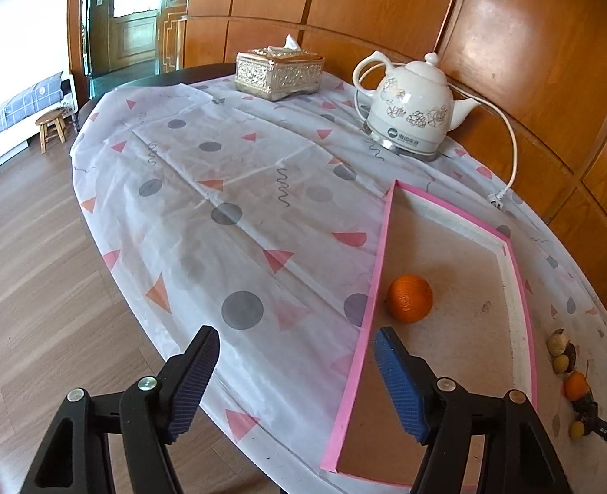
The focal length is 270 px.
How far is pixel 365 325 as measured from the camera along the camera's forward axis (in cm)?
18.0

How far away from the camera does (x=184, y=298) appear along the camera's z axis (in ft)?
0.641

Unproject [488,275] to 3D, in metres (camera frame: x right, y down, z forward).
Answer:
(0.229, 0.032, 0.271)

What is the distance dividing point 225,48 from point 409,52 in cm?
71.1

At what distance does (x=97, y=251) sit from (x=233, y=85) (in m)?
0.755

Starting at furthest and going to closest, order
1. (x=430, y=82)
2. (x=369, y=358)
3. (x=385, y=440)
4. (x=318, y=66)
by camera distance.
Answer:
1. (x=318, y=66)
2. (x=430, y=82)
3. (x=369, y=358)
4. (x=385, y=440)

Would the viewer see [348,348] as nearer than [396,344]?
No

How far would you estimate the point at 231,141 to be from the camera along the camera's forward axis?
0.348 metres

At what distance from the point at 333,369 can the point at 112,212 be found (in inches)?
10.62

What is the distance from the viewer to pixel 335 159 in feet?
1.148

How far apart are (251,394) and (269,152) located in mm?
289

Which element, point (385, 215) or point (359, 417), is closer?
point (359, 417)

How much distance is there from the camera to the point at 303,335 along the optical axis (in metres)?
0.186

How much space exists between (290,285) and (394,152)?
0.352m

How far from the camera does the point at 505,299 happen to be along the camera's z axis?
0.251 meters

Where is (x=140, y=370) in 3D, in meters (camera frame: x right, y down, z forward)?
(-0.450, 0.338, 0.582)

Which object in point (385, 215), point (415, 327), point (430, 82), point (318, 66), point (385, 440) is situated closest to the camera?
point (385, 440)

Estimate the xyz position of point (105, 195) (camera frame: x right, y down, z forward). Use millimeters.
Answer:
(-233, -64, 249)

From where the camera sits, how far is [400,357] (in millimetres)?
89

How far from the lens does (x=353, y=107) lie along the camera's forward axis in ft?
1.711

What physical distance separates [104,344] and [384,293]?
31.34 inches

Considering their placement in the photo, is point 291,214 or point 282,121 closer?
point 291,214

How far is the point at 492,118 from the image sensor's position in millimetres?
396
